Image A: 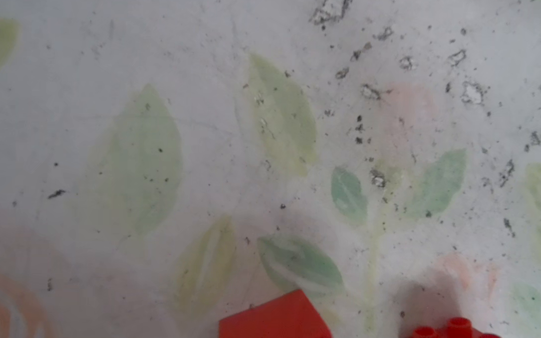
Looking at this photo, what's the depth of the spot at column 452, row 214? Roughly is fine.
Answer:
0.14 m
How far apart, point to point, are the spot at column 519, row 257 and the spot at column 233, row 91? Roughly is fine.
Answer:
0.14 m
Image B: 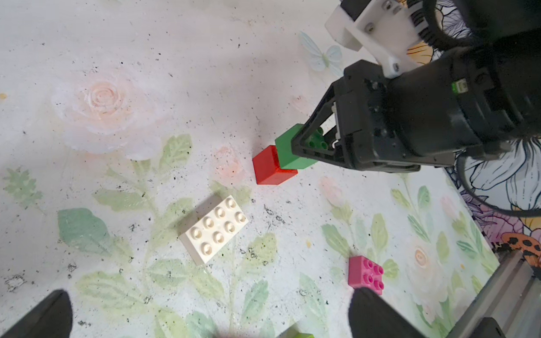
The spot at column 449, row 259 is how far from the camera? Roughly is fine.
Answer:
0.51 m
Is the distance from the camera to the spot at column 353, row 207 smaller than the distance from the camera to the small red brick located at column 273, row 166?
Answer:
no
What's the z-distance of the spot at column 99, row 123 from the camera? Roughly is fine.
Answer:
0.26 m
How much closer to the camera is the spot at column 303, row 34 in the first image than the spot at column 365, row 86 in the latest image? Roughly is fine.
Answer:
0.08 m
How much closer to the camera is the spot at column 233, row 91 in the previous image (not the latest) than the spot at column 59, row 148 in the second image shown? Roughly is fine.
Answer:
0.10 m
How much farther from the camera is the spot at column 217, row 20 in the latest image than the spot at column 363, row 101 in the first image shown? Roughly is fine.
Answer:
0.28 m
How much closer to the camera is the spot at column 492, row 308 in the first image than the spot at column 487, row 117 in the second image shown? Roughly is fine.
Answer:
0.05 m
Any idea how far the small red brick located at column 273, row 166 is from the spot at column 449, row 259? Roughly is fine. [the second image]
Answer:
0.35 m
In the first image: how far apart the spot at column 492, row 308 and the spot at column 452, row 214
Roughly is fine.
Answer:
0.04 m
